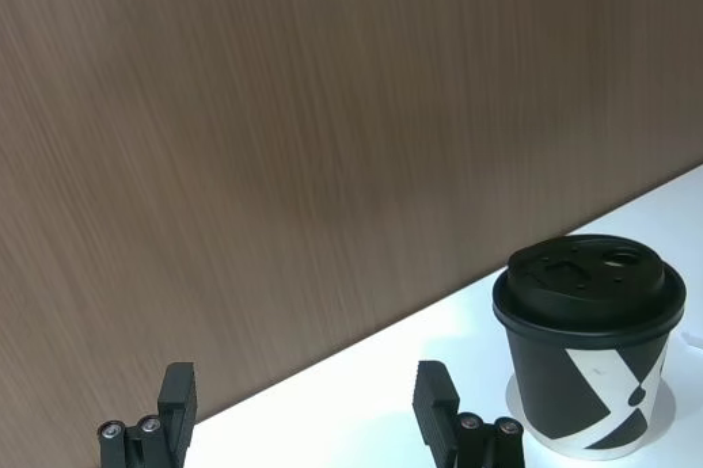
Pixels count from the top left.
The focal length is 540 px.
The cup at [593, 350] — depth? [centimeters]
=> The depth is 24.9 centimeters.
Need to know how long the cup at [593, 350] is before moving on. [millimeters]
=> 122 millimeters end to end.
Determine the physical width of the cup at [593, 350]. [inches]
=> My estimate is 3.3 inches.
